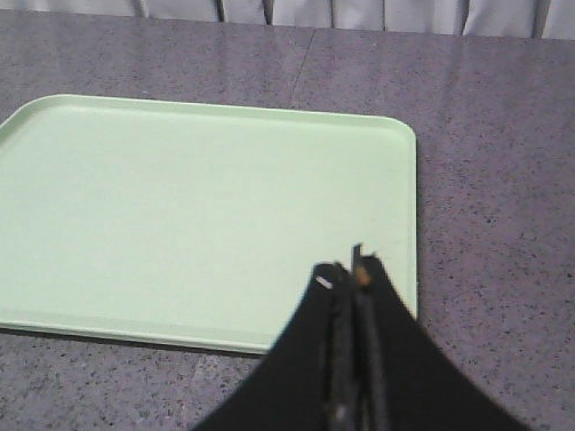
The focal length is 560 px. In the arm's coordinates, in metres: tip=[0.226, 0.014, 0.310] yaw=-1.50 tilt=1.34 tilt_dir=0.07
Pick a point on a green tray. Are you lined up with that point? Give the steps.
Green tray: pixel (154, 221)
Going straight down, the gripper lands: below the image
Gap right in the image ≈ -0.146 m
Gap up in the image ≈ 0.247 m
Image right, in the arm's axes = (cos(yaw), sin(yaw)) = (cos(-1.50), sin(-1.50)) = (0.071, -0.997)
Image up, in the arm's axes = (-sin(yaw), cos(yaw)) = (0.997, 0.071)
Move = gap right × image right + gap up × image up = -0.146 × (0.071, -0.997) + 0.247 × (0.997, 0.071) = (0.236, 0.163) m
New position = tip + move = (0.226, 0.014) + (0.236, 0.163) = (0.462, 0.177) m
Length of the move = √(0.236² + 0.163²) = 0.287 m
Lined up (within 0.02 m)? 0.287 ≥ 0.02, so no
